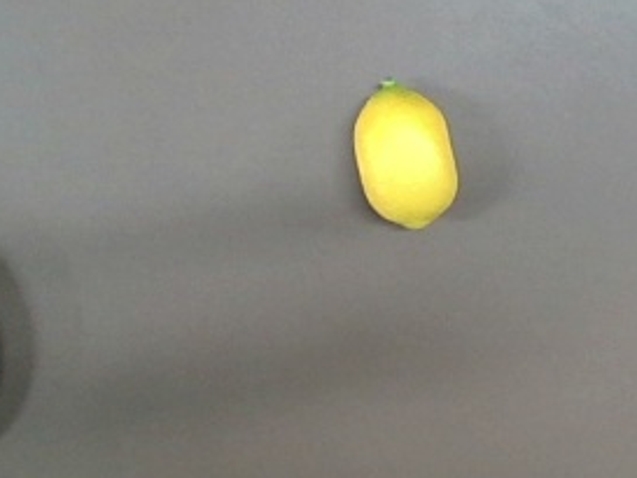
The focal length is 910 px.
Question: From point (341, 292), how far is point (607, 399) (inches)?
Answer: Close to 7.7 in.

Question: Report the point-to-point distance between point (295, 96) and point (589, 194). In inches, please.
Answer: Just about 8.0 in.

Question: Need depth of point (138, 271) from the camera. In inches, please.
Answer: It's about 25.0 in away.

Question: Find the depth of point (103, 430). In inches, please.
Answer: It's 26.0 in away.

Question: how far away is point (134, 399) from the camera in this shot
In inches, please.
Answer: About 25.7 in.

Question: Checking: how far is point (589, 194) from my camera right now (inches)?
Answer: Estimated at 22.7 in.

